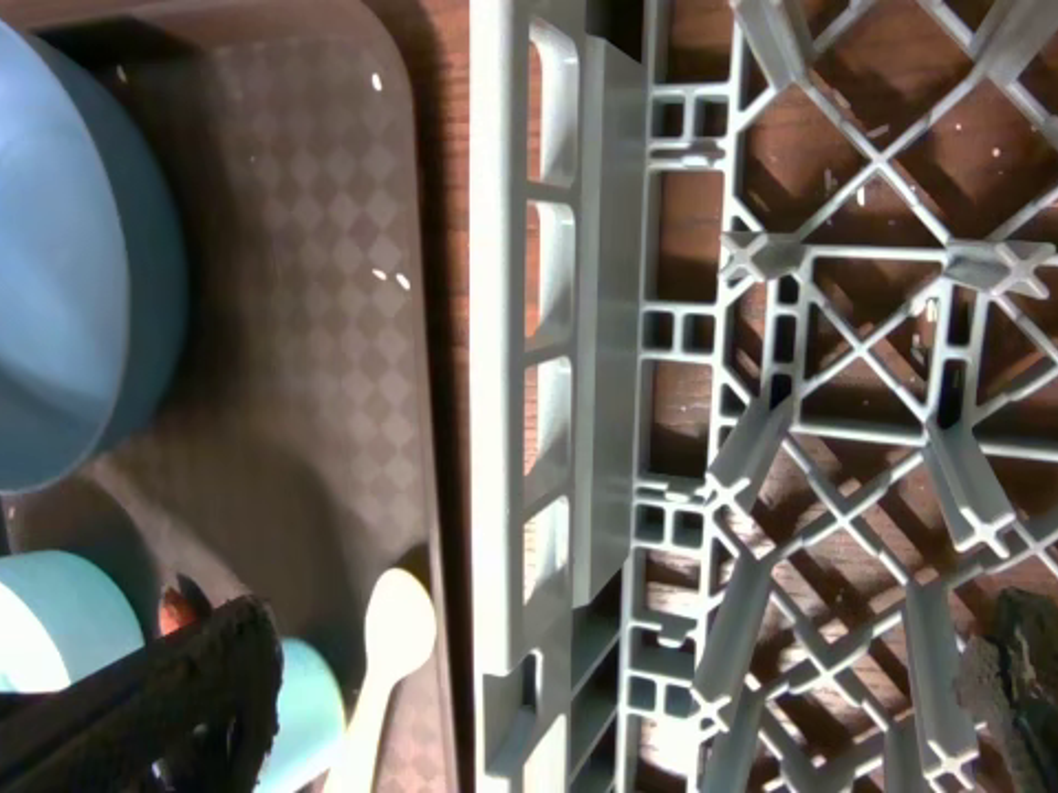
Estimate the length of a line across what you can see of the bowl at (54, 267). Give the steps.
True size ≈ 18.2 cm
Opposite edges: (52, 51), (52, 481)
Apparent size = 481 - 51 = 430 px
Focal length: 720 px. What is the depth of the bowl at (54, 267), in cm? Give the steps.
Distance = focal length * true size / apparent size = 720 * 18.2 / 430 = 30.5 cm
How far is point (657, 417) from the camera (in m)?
0.26
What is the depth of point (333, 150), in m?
0.28
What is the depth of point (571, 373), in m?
0.20
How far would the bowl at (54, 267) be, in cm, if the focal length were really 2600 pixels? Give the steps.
Distance = focal length * true size / apparent size = 2600 * 18.2 / 430 = 110.0 cm
